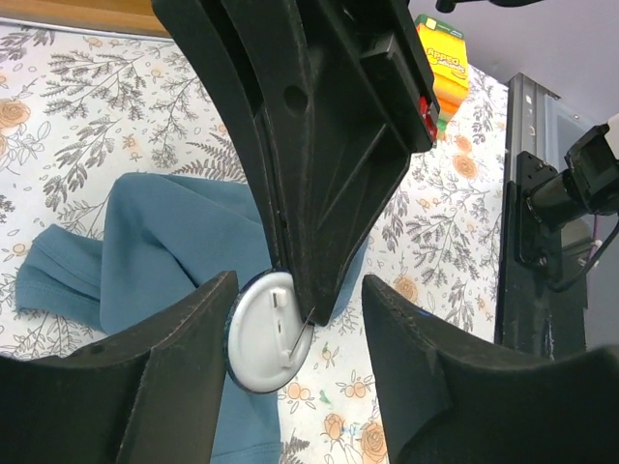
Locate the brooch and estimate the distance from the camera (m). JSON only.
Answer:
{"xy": [261, 333], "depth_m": 0.128}

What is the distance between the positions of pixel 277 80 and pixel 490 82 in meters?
0.639

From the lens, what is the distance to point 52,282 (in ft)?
0.887

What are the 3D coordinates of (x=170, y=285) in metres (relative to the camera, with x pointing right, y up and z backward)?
(-0.092, -0.035, -0.266)

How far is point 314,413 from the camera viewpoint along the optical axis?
1.023 feet

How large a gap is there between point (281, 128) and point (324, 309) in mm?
67

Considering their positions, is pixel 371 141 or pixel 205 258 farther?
pixel 205 258

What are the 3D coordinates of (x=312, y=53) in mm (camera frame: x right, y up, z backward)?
(3, 56, -116)

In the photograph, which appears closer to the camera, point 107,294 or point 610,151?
point 107,294

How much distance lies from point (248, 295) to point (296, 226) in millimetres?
28

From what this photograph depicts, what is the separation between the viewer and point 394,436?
0.098 meters

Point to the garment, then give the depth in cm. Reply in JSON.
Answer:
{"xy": [164, 242], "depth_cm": 28.1}

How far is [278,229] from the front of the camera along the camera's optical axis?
0.135m

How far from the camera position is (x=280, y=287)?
132mm

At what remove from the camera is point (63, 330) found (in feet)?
0.905

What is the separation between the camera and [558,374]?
1.60 inches

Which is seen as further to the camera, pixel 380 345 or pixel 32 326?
pixel 32 326

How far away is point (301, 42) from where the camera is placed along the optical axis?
104mm

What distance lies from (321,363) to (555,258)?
0.357 m
